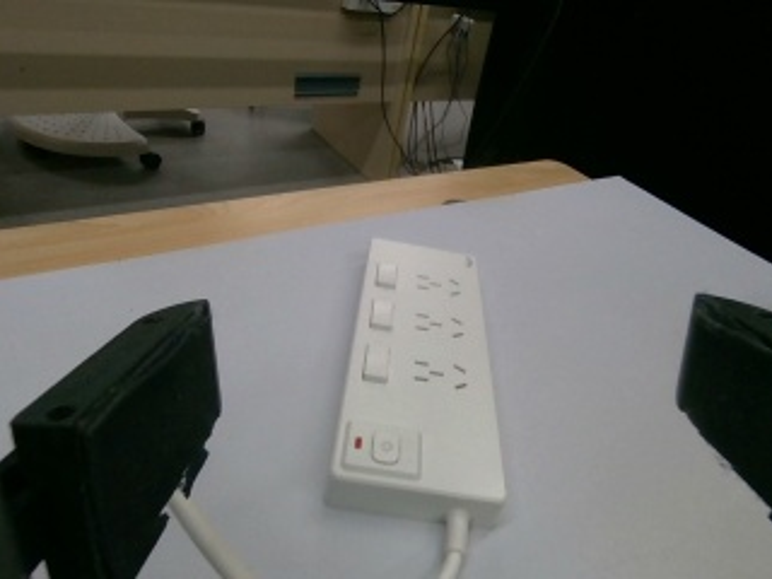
the power strip located at x=416, y=466 width, estimated: 0.085 m
range to the power strip located at x=416, y=466: 0.252 m
